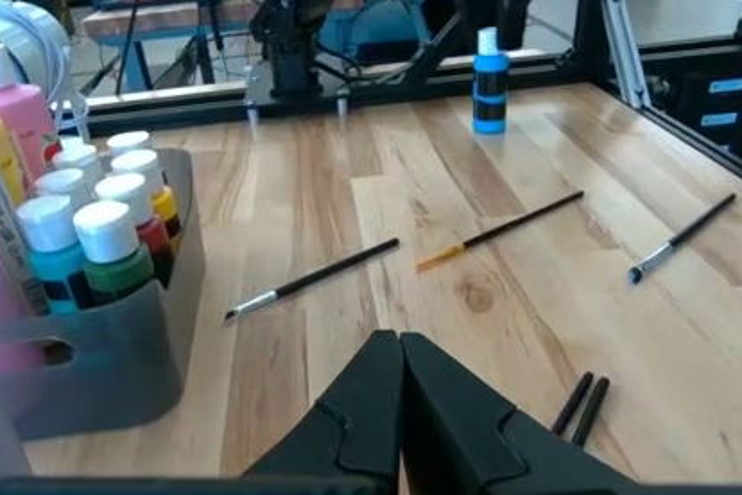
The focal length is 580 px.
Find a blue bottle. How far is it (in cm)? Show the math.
Pixel: (491, 63)
Opposite edges: (491, 27), (491, 133)
Span in the image = 133 - 27 = 106 px
True span ≈ 10.2 cm
Distance from the camera = focal length · true span / span in the image = 580 · 10.2 / 106 = 55.8 cm
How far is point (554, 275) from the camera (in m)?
0.383
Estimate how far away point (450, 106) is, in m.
0.689
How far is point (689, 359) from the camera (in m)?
0.307
